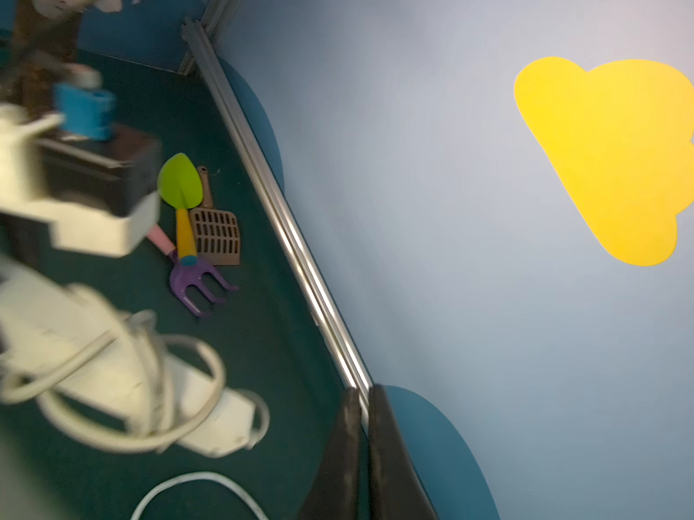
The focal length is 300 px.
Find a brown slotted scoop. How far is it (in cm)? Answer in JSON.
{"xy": [215, 224], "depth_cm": 53.5}
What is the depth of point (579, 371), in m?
0.384
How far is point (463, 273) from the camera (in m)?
0.450
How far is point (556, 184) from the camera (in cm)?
37.2
